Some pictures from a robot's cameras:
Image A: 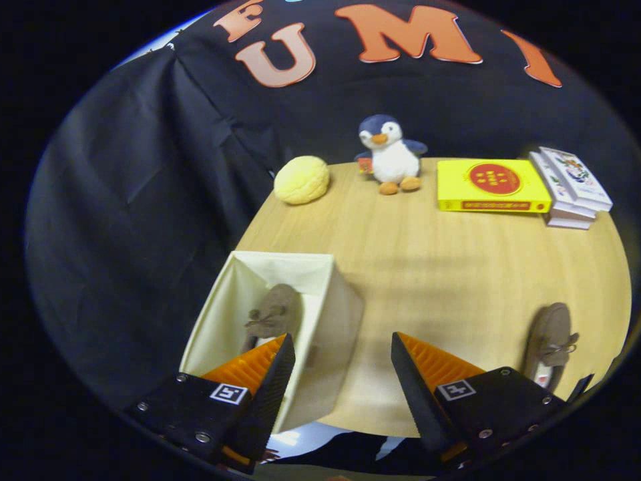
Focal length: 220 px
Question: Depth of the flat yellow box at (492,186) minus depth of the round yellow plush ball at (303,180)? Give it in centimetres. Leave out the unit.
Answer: -20.4

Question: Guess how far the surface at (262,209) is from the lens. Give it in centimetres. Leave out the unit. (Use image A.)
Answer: 71.1

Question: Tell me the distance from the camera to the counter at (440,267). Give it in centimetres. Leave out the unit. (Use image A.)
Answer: 35.2

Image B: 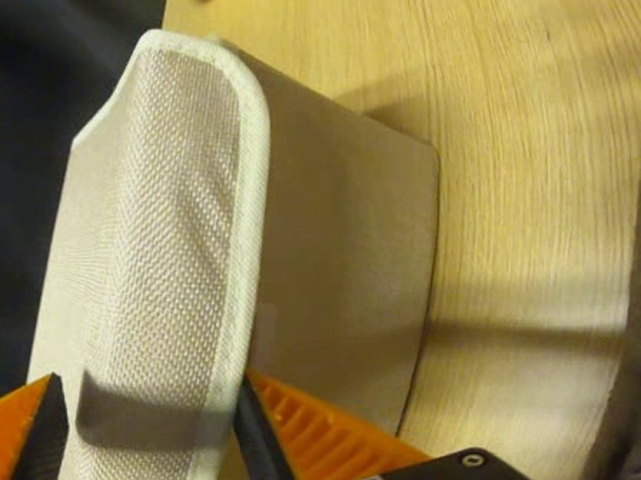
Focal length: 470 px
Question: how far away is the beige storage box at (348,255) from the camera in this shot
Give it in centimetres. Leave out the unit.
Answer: 21.3

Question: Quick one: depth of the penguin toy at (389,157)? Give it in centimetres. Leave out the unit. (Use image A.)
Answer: 46.8

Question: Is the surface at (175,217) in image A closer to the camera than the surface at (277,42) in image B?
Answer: no

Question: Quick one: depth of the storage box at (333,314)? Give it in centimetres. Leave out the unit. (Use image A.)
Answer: 24.5

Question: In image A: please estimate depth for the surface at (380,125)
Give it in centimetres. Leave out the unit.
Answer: 41.4

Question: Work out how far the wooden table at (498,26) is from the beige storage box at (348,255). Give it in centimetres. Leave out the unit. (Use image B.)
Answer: 20.9

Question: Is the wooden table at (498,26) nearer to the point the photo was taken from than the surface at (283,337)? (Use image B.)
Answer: no

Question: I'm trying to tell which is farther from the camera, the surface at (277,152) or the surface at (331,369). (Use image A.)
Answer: surface at (277,152)

